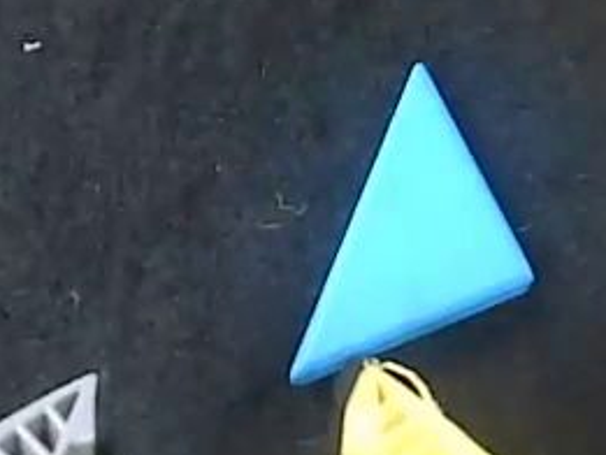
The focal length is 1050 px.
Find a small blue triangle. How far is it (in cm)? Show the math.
Location: (412, 237)
Edge pixels: (348, 220), (525, 291)
Span in the image = √((525 - 348)² + (291 - 220)²) = 191 px
Physical span ≈ 2.4 cm
Depth = focal length · physical span / span in the image = 1050 · 2.4 / 191 = 13.2 cm
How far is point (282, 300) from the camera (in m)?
0.148
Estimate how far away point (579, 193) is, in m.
0.142
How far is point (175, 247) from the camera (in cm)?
15.3
